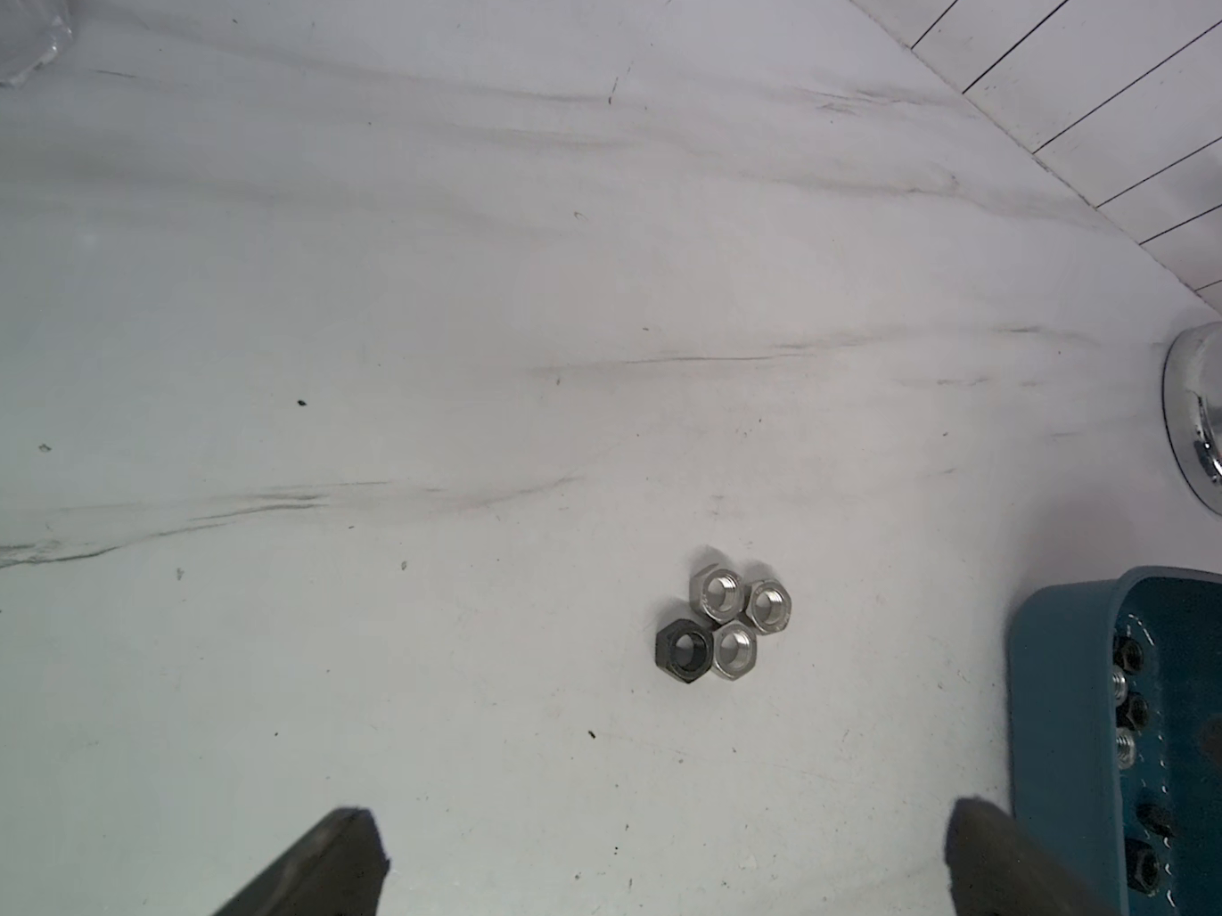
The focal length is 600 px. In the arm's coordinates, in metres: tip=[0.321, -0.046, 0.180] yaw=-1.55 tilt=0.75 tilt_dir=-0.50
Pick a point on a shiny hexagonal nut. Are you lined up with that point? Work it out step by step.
Shiny hexagonal nut: at (714, 591)
Going straight down, the gripper lands at: (469, 687)
Offset right in the picture ≈ 0.112 m
Offset up in the picture ≈ 0.036 m
Picture right, in the arm's axes = (cos(yaw), sin(yaw)) = (cos(-1.55), sin(-1.55)) = (0.021, -1.000)
Picture up, in the arm's axes = (-sin(yaw), cos(yaw)) = (1.000, 0.021)
Move = offset right × picture right + offset up × picture up = 0.112 × (0.021, -1.000) + 0.036 × (1.000, 0.021) = (0.038, -0.111) m
Target = tip + move = (0.321, -0.046) + (0.038, -0.111) = (0.359, -0.157) m
Length of the move = √(0.038² + (-0.111)²) = 0.117 m
Lined up (within 0.02 m)? 0.117 ≥ 0.02, so no
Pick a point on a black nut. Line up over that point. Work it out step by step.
Black nut: at (684, 639)
Going straight down, the gripper lands at: (469, 687)
Offset right in the picture ≈ 0.095 m
Offset up in the picture ≈ 0.015 m
Picture right, in the arm's axes = (cos(yaw), sin(yaw)) = (cos(-1.55), sin(-1.55)) = (0.021, -1.000)
Picture up, in the arm's axes = (-sin(yaw), cos(yaw)) = (1.000, 0.021)
Move = offset right × picture right + offset up × picture up = 0.095 × (0.021, -1.000) + 0.015 × (1.000, 0.021) = (0.017, -0.095) m
Target = tip + move = (0.321, -0.046) + (0.017, -0.095) = (0.338, -0.141) m
Length of the move = √(0.017² + (-0.095)²) = 0.097 m
Already lined up (within 0.02 m)? 0.097 ≥ 0.02, so no
